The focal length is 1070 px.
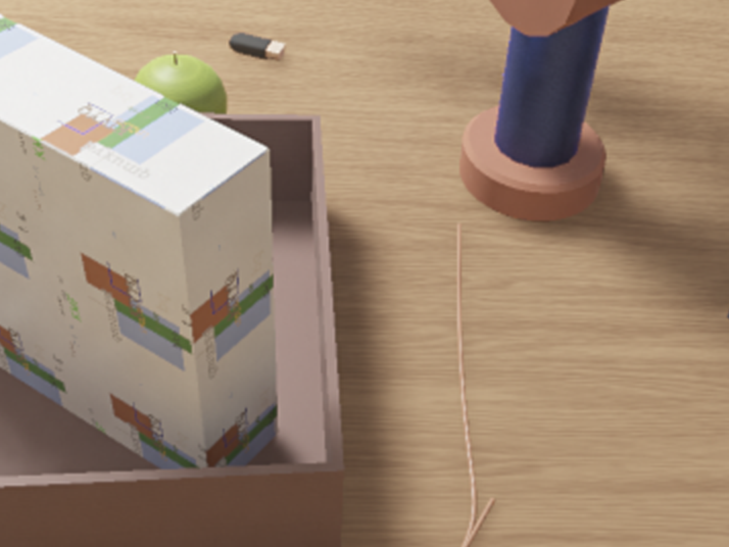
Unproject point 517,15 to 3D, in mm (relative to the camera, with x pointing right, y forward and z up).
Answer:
(100, 702, 169)

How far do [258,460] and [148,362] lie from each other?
0.11 metres

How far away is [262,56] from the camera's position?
3.040 feet

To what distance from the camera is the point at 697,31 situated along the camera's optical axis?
1008 millimetres

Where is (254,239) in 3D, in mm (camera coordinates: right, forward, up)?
(-52, 520, 16)

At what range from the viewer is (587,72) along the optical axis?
0.74 m

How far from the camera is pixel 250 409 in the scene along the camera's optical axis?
1.955ft

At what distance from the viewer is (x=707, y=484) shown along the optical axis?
62.7 cm

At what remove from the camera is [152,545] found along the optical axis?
569 mm

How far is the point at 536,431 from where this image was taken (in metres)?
0.65

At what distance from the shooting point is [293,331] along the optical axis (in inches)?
27.61

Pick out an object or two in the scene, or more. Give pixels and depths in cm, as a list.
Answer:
- plug [256, 45]: 92.4 cm
